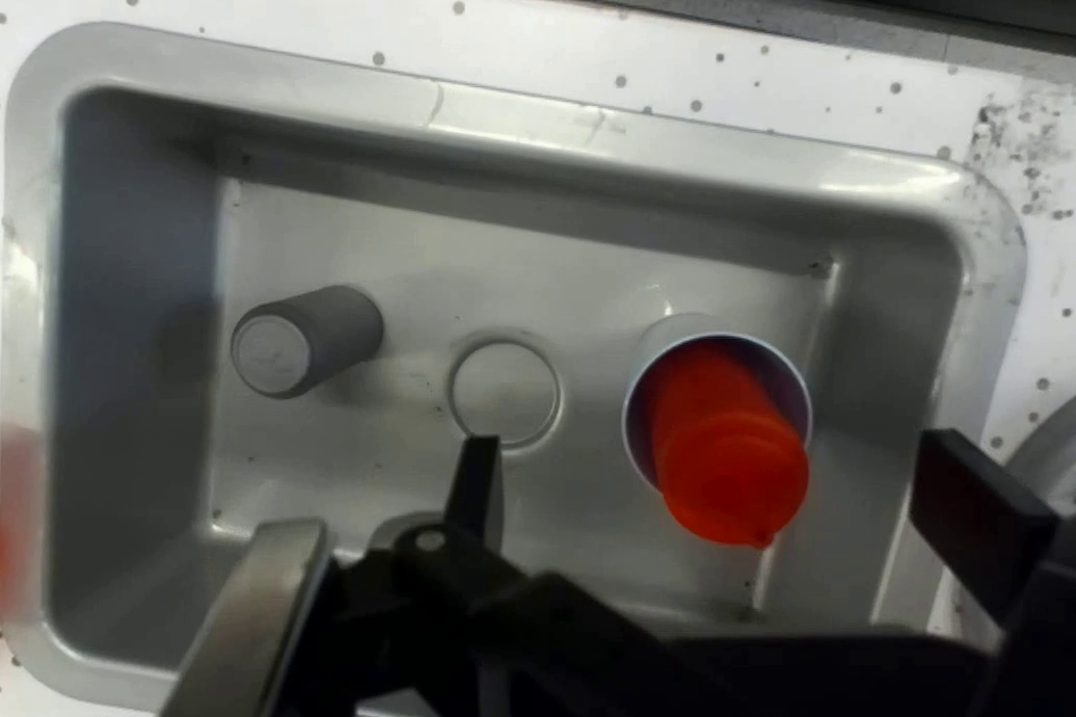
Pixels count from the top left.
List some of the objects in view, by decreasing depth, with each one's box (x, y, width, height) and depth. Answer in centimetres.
- gray cylinder: [231, 285, 152, 114]; 21.3 cm
- white cup: [621, 313, 191, 175]; 19.9 cm
- orange object: [644, 340, 164, 208]; 16.9 cm

